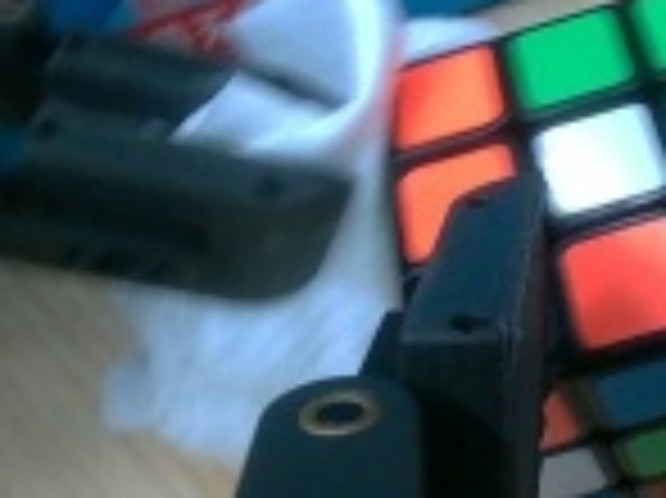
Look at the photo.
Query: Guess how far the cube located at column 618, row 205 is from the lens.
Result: 3.9 inches
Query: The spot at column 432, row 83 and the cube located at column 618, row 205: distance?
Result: 1.4 inches
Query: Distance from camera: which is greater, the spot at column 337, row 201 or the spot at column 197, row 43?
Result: The spot at column 197, row 43
